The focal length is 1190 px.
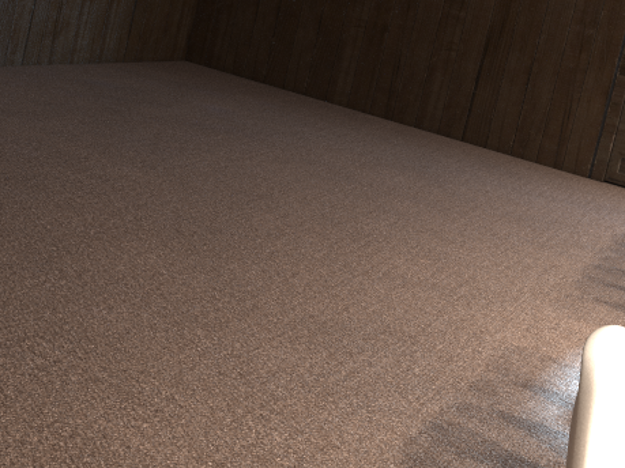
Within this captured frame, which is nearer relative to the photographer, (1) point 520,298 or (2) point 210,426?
(2) point 210,426

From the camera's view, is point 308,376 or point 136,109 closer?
point 308,376

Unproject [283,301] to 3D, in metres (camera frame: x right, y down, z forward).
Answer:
(-0.12, 0.27, 5.05)

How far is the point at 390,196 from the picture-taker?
24.8ft

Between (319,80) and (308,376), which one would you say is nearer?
(308,376)

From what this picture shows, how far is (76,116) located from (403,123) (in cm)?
381

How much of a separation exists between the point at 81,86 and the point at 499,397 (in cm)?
502

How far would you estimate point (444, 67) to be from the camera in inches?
410

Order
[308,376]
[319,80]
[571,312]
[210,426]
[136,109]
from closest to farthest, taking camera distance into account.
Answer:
1. [210,426]
2. [308,376]
3. [571,312]
4. [136,109]
5. [319,80]

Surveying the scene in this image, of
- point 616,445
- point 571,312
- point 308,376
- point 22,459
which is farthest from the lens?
point 571,312

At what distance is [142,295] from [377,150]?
4624mm

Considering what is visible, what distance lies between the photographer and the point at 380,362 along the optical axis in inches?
183

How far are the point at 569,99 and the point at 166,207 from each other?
5.04 metres

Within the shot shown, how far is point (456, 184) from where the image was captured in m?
8.49

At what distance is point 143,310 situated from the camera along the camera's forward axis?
4518 mm

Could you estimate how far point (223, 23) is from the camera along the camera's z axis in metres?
11.2

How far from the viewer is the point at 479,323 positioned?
545 cm

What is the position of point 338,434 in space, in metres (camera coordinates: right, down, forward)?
(0.07, 0.61, 3.92)

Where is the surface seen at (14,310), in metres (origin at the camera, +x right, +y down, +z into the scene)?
(-1.04, 0.27, 4.18)

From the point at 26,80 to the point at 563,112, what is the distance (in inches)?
175

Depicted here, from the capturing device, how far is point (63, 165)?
20.7ft

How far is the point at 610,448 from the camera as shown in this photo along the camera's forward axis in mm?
2541

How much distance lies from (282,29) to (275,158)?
3.38 m
